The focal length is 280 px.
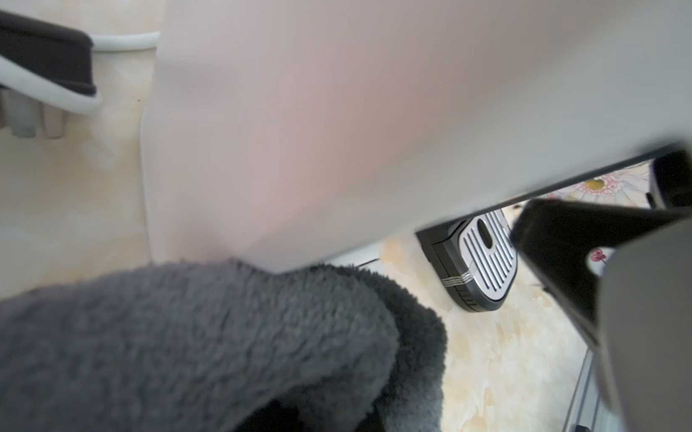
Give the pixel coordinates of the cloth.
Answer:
[170, 356]

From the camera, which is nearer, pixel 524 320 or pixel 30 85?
pixel 30 85

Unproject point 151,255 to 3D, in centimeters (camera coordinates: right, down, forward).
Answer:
(-8.7, 1.6, 12.2)

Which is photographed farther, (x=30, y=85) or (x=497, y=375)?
(x=497, y=375)

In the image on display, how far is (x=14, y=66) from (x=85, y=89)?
0.075 feet

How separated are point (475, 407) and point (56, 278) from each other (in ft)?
0.933

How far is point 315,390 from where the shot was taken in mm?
69

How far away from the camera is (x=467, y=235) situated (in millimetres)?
257

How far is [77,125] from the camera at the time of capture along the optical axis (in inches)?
4.62

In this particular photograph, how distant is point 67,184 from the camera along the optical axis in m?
0.111

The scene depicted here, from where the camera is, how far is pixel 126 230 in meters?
0.120

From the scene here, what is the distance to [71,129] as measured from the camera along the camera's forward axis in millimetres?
116

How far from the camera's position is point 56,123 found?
0.109m

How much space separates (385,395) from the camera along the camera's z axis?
77mm

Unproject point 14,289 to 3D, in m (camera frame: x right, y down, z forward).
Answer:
(-0.119, 0.025, 0.095)

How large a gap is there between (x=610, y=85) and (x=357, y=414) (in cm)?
7.3

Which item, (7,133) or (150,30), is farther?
(150,30)

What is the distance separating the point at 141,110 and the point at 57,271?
0.077 m
